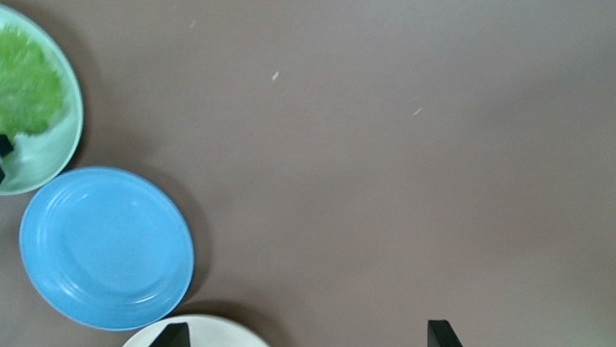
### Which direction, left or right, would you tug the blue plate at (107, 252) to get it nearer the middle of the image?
right

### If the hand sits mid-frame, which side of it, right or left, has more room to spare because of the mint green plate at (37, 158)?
right

